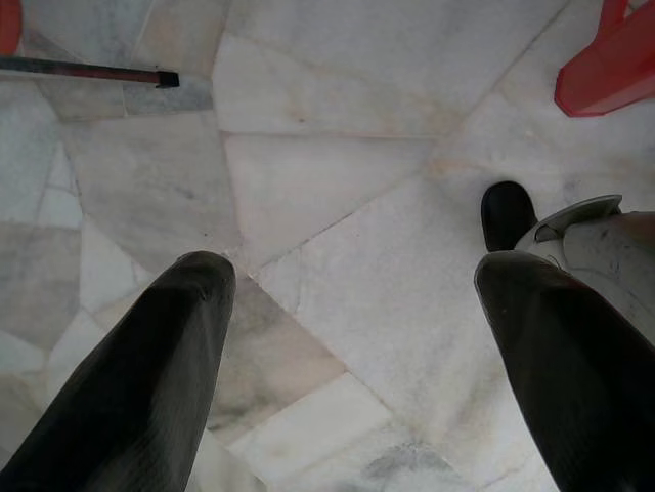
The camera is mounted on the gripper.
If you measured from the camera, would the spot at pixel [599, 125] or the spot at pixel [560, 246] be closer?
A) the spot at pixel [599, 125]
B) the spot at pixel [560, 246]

B

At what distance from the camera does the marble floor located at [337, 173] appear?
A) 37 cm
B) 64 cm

B

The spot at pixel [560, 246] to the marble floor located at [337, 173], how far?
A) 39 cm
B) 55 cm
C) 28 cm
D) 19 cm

A

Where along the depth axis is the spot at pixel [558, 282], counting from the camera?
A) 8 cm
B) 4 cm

A

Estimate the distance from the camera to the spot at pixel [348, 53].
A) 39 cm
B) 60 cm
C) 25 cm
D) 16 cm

B

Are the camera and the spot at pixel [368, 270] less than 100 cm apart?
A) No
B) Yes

B

